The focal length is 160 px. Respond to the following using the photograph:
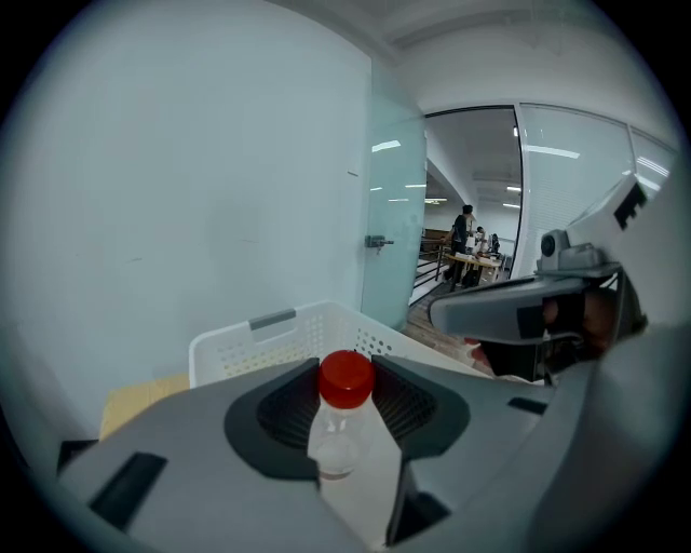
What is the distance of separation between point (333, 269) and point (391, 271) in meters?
0.55

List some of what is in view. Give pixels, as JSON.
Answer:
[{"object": "small clear bottle", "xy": [337, 439]}]

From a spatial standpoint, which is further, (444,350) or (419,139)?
(444,350)

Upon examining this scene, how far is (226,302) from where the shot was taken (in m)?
0.60

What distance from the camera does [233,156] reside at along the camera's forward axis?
0.47 meters

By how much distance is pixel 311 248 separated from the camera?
32.95 inches

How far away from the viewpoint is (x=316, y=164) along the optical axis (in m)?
0.72

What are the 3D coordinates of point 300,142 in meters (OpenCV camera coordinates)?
(-0.213, -0.643, 0.625)

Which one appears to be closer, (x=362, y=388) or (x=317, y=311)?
(x=362, y=388)

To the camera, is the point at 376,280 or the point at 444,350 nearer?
the point at 376,280

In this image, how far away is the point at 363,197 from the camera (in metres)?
0.98

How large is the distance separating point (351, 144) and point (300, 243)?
0.68m

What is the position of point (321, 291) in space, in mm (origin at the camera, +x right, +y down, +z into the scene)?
(-146, 80, 955)

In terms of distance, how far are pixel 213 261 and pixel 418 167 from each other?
164.9cm

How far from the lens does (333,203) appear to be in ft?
2.79

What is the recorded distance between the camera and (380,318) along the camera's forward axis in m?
1.39

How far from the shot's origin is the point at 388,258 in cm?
121.5

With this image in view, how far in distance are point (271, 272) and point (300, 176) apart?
1.562 feet
